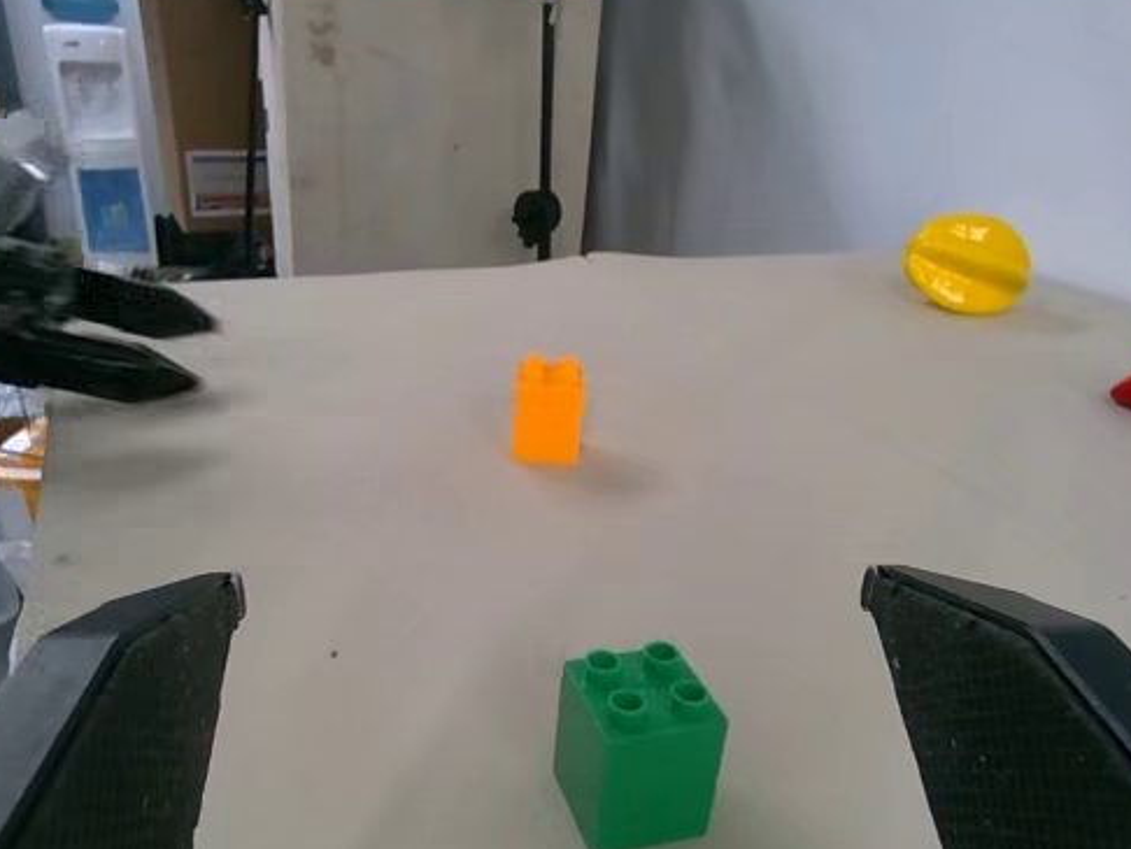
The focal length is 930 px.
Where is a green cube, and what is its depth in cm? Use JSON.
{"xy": [638, 743], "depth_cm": 20.8}
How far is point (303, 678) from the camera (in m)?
0.27
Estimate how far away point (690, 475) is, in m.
0.41
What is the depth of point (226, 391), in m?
0.47
